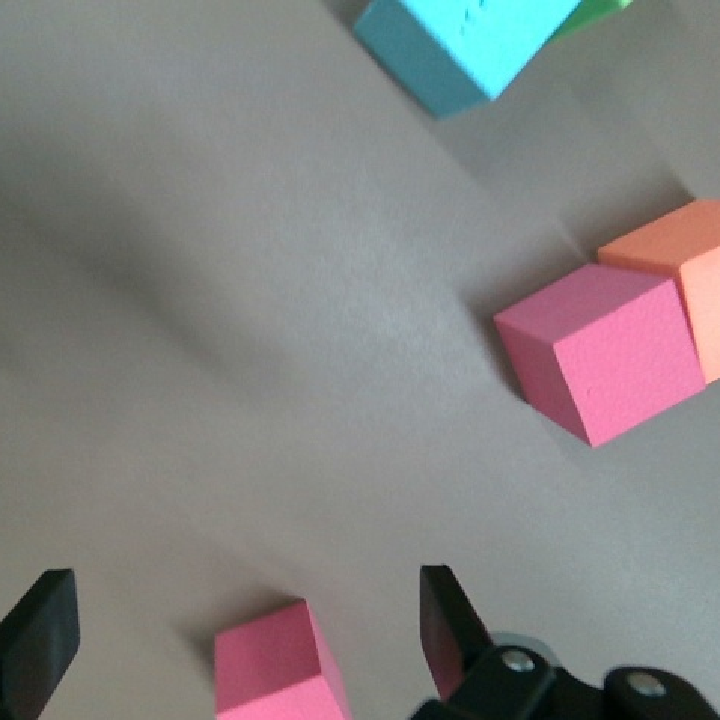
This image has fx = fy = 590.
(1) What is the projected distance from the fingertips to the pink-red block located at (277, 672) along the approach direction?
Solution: 125 mm
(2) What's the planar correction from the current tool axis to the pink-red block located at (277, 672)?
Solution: right: 6 mm / down: 116 mm
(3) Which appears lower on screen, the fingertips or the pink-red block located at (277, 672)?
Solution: the pink-red block located at (277, 672)
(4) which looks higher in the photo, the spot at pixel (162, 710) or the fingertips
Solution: the fingertips
